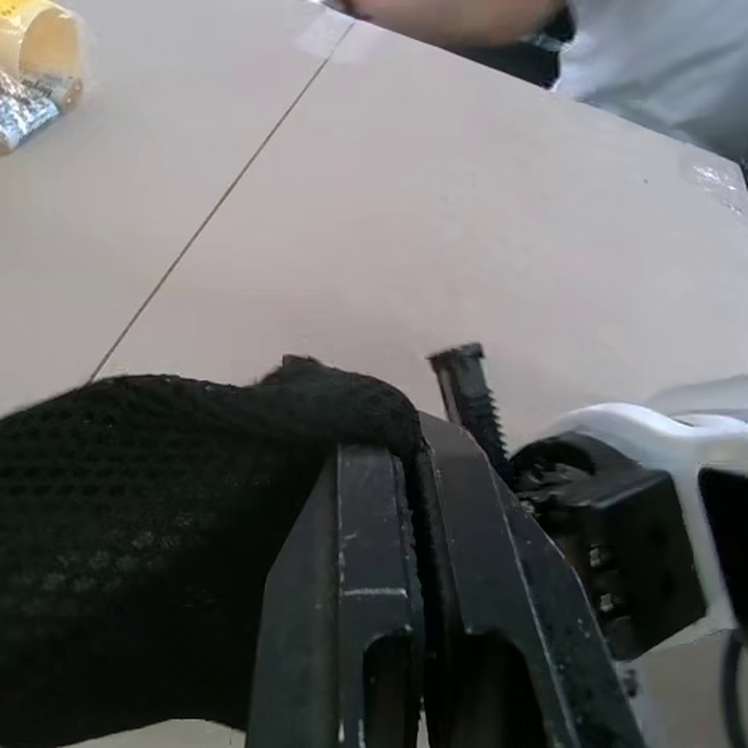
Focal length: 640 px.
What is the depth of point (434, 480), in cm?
7.4
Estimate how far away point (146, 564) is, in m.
0.096
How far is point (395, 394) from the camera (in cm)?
8.8
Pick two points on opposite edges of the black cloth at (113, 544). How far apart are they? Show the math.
Actual size ≈ 6.0 cm
Opposite edges: (94, 384), (135, 727)
Apparent size = sqrt((135 - 94)^2 + (727 - 384)^2) = 345 px
